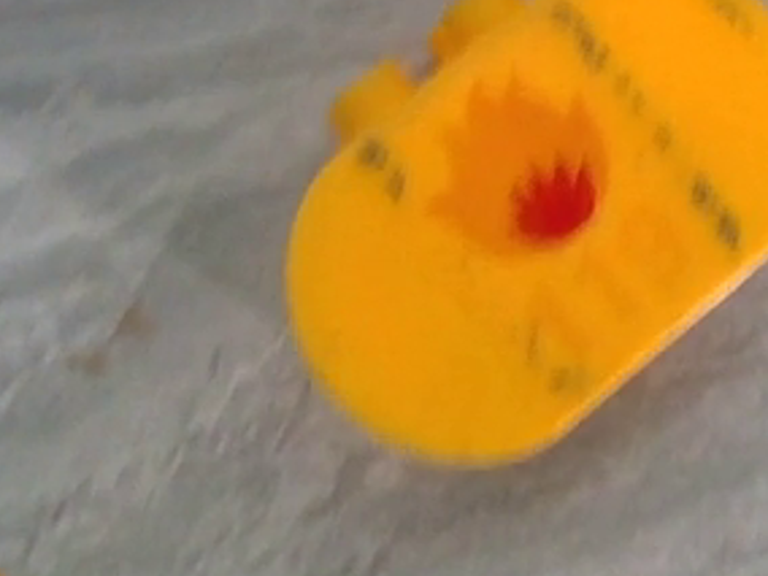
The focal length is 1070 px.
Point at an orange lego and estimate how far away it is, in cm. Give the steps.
Position in the image: (523, 220)
Endpoints: (320, 378), (760, 2)
Apparent size = sqrt((760 - 320)^2 + (378 - 2)^2) = 579 px
Real size ≈ 6.2 cm
Distance from the camera = focal length * real size / apparent size = 1070 * 6.2 / 579 = 11.5 cm
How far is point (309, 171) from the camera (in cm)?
14.1
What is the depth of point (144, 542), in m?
0.138
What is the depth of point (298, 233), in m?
0.110
